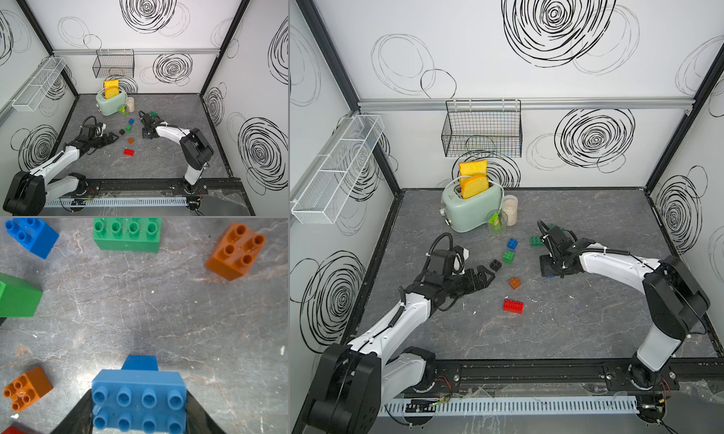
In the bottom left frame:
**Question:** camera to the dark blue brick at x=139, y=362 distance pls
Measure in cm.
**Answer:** 12.2

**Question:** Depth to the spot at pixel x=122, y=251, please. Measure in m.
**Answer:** 0.131

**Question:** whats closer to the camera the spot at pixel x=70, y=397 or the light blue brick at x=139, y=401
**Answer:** light blue brick at x=139, y=401

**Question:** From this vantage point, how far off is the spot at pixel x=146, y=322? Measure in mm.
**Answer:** 135

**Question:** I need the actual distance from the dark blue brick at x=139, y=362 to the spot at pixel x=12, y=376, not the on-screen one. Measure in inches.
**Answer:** 6.6

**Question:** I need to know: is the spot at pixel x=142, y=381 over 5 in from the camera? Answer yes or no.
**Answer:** No.

